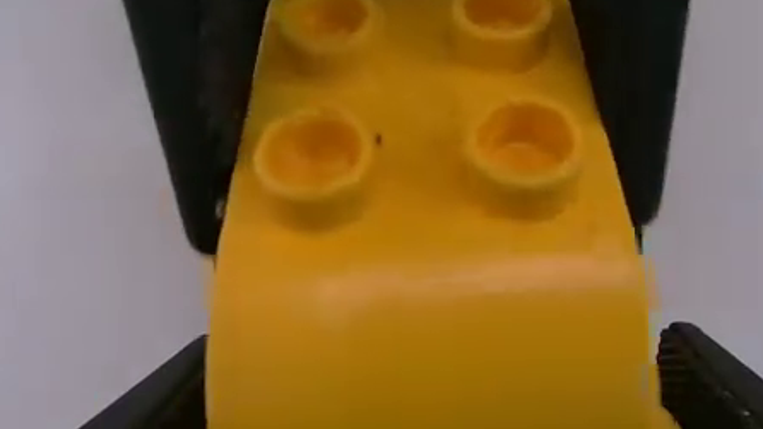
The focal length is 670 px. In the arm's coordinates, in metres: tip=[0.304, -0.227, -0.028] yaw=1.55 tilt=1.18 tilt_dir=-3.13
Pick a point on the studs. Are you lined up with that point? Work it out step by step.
Studs: pixel (519, 141)
Spot straight below the gripper: (447, 366)
Gap right in the picture ≈ 0.010 m
Gap up in the picture ≈ -0.001 m
Picture right, in the arm's axes = (cos(yaw), sin(yaw)) = (cos(1.55), sin(1.55)) = (0.021, 1.000)
Picture up, in the arm's axes = (-sin(yaw), cos(yaw)) = (-1.000, 0.021)
Move = gap right × picture right + gap up × picture up = 0.010 × (0.021, 1.000) + (-0.001) × (-1.000, 0.021) = (0.001, 0.010) m
New position = tip + move = (0.304, -0.227) + (0.001, 0.010) = (0.305, -0.217) m
Distance to move = √(0.001² + 0.010²) = 0.010 m
Lined up (within 0.02 m)? 0.010 < 0.02, so yes
